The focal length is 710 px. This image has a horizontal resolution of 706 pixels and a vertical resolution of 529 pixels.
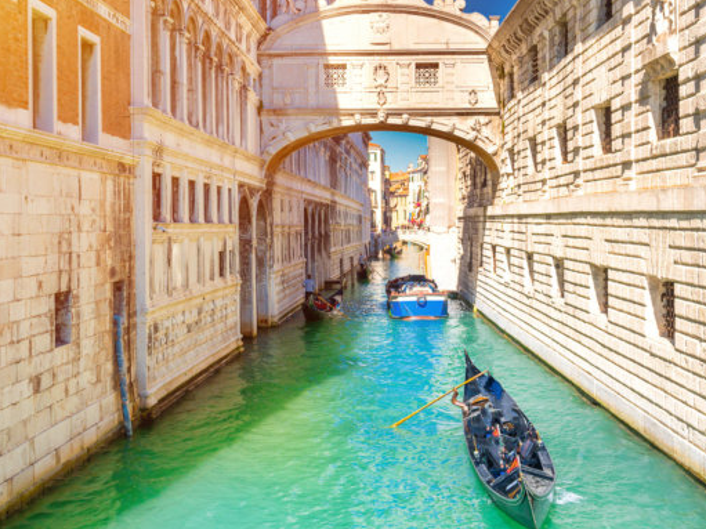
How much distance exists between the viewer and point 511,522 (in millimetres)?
8817

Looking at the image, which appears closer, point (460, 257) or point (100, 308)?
point (100, 308)

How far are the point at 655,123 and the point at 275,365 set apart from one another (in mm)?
10973

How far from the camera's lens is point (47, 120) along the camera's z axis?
381 inches

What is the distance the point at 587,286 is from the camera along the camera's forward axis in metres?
14.3

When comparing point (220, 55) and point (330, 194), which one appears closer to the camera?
point (220, 55)

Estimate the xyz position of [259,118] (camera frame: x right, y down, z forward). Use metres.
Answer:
(-2.87, -4.52, 21.84)

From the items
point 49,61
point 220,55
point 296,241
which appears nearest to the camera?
point 49,61

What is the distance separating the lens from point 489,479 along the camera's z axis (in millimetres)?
9274

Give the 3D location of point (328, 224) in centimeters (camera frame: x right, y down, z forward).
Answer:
(-129, -216, 3787)

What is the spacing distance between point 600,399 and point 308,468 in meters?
5.84

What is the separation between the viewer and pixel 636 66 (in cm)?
1162

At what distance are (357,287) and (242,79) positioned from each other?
21453 mm

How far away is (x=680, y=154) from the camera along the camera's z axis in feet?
33.3

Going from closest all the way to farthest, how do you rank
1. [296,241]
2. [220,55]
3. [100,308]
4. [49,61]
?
1. [49,61]
2. [100,308]
3. [220,55]
4. [296,241]

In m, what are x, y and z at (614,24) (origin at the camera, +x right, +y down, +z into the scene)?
(4.82, -4.43, 12.66)

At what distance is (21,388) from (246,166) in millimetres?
12171

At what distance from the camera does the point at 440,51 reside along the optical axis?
21.8 metres

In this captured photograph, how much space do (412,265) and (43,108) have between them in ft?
173

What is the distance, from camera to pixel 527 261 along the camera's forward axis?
63.6ft

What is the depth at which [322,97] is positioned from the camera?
2196cm

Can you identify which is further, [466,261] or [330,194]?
[330,194]

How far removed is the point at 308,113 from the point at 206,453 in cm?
1295
